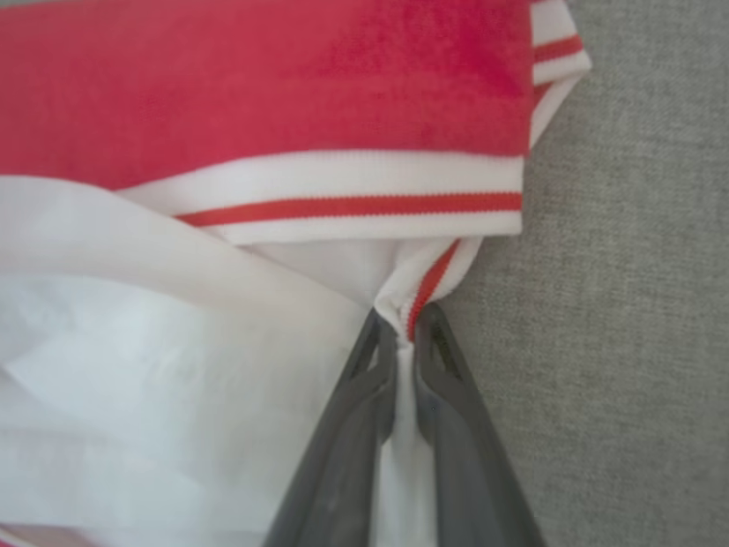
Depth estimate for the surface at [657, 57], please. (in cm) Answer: Around 8.6 cm.
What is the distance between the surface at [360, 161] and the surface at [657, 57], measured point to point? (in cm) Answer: Around 6.9 cm.
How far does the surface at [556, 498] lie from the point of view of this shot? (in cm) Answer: Around 9.1 cm.
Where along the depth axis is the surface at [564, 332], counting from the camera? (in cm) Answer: Around 9.0 cm.
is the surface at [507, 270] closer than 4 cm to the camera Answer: No.
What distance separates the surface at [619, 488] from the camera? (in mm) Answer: Around 88 mm.
